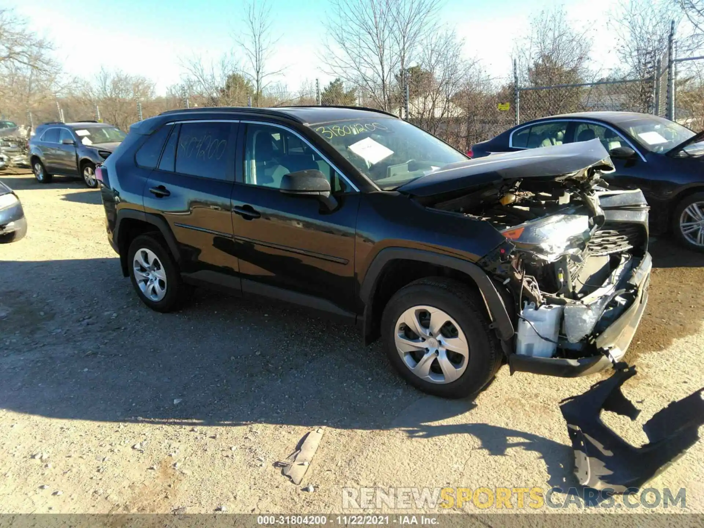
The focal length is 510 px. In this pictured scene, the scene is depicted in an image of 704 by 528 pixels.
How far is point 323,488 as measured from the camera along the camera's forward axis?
2693 mm

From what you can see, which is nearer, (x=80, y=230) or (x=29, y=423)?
(x=29, y=423)

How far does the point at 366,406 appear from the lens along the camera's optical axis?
11.1 ft

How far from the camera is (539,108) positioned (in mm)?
12016

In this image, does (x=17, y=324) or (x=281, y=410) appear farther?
(x=17, y=324)

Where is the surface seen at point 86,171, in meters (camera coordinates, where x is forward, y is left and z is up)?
(13.43, 7.00, 2.45)

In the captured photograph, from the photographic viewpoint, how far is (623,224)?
3912 millimetres

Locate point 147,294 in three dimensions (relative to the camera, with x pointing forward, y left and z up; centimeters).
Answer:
(513, 206, -31)

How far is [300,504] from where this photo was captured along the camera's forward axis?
8.52ft

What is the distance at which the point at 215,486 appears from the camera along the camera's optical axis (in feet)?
9.01

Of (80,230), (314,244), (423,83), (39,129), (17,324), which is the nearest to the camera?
(314,244)

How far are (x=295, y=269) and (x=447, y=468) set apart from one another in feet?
5.91

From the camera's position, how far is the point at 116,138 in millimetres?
14203

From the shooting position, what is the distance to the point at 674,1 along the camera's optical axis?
1114cm

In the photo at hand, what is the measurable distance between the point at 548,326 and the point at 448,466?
0.97 m

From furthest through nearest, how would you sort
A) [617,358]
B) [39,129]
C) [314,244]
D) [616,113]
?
1. [39,129]
2. [616,113]
3. [314,244]
4. [617,358]

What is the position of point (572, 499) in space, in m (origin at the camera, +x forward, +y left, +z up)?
(2.52, -1.09, -1.16)

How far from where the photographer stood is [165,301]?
495cm

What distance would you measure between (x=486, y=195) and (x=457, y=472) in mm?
1726

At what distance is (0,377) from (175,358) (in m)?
1.30

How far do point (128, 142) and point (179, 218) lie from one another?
1.22m

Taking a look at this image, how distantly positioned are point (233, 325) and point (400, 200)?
222 centimetres
